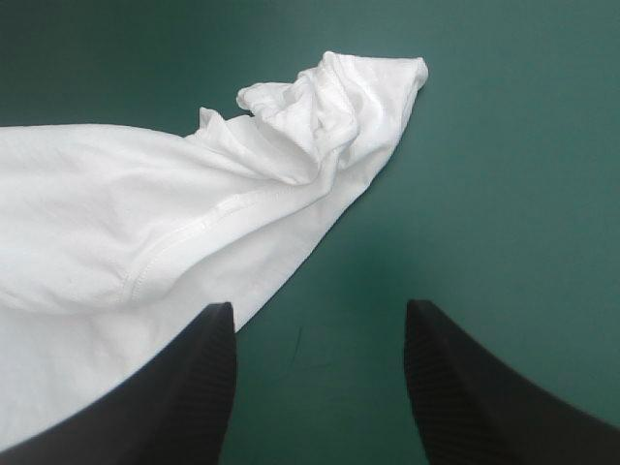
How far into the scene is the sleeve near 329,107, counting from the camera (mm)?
290 millimetres
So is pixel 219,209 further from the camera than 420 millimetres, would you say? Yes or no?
no
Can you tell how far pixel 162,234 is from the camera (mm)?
310 millimetres
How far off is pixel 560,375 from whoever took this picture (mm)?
289 millimetres
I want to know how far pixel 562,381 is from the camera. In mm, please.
289 millimetres
